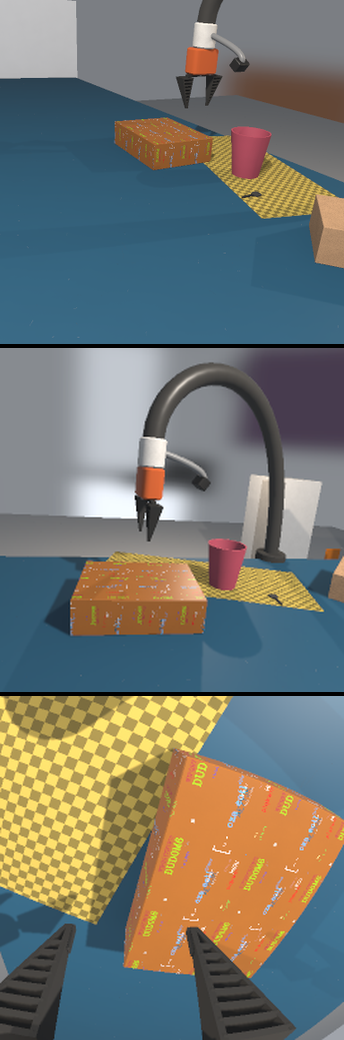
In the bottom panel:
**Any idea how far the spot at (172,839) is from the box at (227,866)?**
Roughly 4.8 centimetres.

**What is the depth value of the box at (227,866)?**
Roughly 19.3 centimetres.

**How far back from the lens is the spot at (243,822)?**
Roughly 17.5 centimetres.

